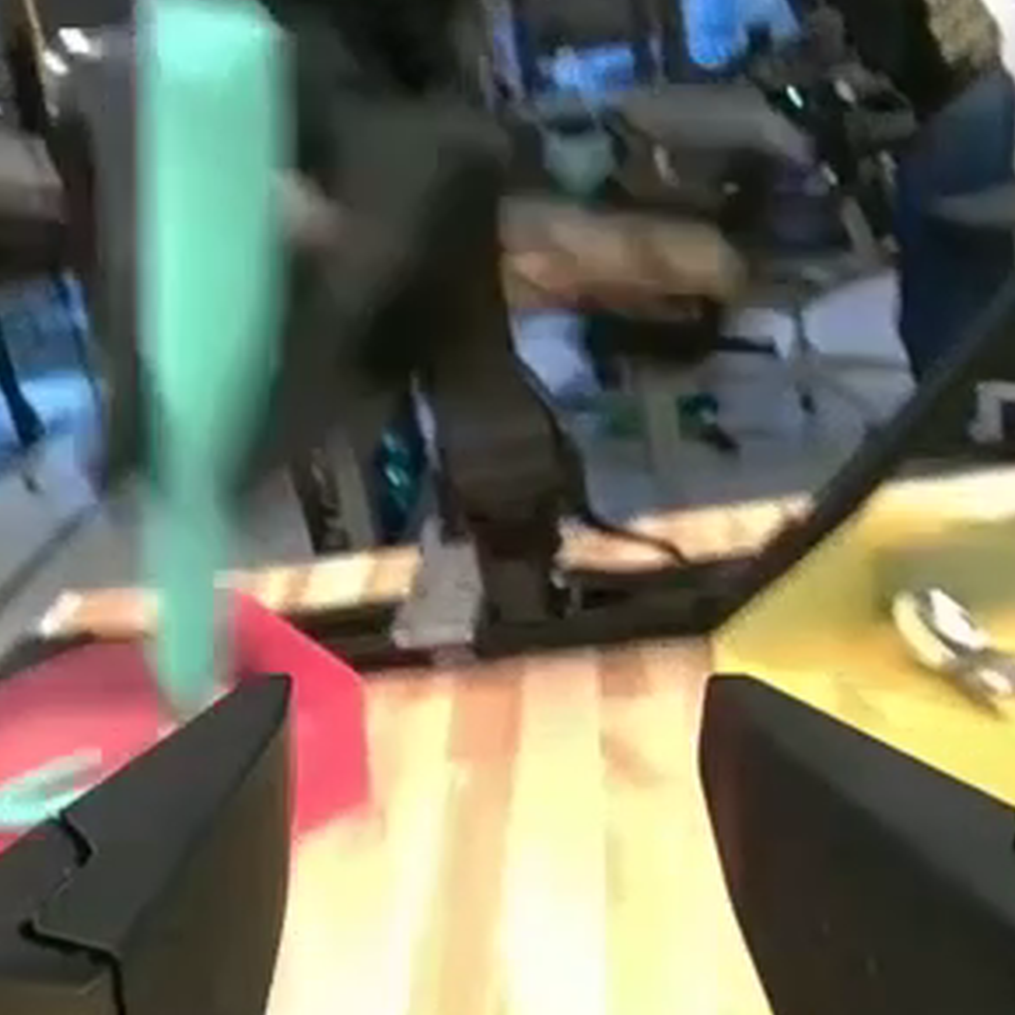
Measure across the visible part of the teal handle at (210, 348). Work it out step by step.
Real size ≈ 2.0 cm
Opposite edges: (141, 348), (278, 348)
Apparent size = 278 - 141 = 137 px
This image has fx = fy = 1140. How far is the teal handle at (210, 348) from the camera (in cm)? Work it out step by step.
Depth = focal length · real size / apparent size = 1140 · 2.0 / 137 = 16.6 cm
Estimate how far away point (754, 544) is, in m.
0.758
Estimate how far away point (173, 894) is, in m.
0.067
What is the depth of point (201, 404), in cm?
16.1
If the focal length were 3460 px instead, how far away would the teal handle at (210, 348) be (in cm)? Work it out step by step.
Depth = focal length · real size / apparent size = 3460 · 2.0 / 137 = 50.5 cm
